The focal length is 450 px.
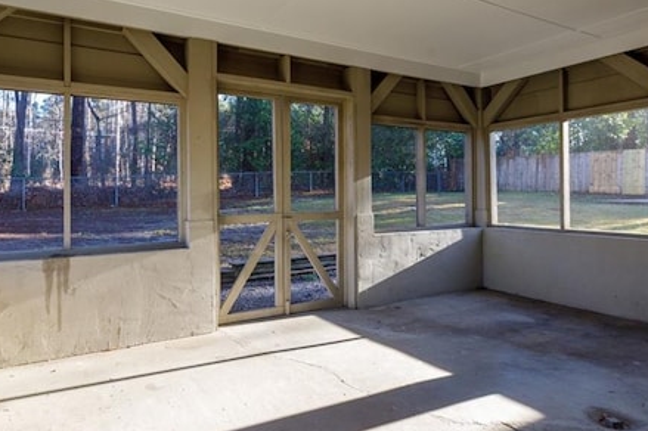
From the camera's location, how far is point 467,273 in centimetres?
662

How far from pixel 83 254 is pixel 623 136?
5.86 metres

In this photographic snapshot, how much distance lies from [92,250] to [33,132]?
1170 millimetres

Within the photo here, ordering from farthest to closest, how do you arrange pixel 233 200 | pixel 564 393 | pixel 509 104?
pixel 509 104 > pixel 233 200 > pixel 564 393

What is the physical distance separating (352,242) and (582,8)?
327 centimetres

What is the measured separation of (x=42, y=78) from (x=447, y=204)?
17.3ft

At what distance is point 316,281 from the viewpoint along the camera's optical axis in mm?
5531

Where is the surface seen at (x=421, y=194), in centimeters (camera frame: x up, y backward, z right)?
(31, -638, 134)

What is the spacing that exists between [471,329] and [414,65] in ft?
10.5

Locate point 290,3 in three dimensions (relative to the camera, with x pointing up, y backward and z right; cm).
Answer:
(184, -377, -30)

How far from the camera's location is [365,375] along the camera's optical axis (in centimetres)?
353

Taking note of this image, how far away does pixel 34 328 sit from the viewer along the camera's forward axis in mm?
3588

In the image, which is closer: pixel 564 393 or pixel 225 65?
pixel 564 393

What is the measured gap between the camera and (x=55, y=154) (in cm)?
382

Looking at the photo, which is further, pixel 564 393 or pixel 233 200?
pixel 233 200

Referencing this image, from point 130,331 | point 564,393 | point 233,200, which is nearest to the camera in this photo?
point 564,393

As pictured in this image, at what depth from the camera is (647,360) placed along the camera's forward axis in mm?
4001

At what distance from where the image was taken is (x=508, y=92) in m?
6.39

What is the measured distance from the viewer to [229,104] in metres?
4.74

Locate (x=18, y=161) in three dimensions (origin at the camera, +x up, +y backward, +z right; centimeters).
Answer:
(47, -366, -266)

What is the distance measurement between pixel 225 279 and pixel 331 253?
1.37 m

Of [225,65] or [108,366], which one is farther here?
[225,65]

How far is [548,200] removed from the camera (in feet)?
20.0
